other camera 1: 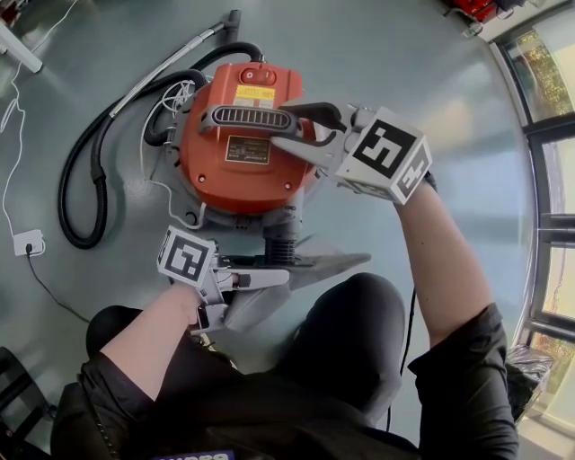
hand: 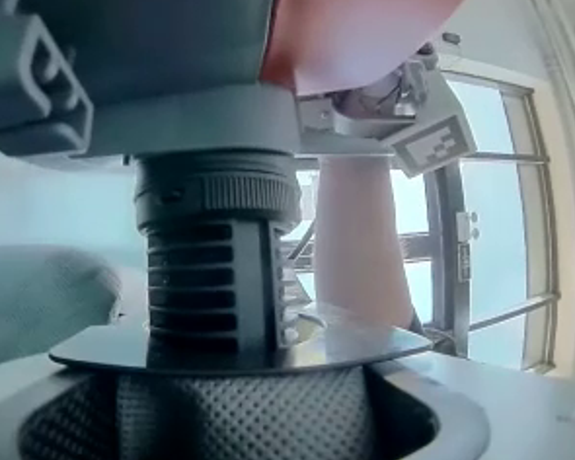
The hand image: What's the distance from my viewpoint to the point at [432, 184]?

2.75 meters

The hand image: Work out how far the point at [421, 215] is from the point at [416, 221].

0.09 meters

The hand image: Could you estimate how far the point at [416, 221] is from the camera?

2.70 meters

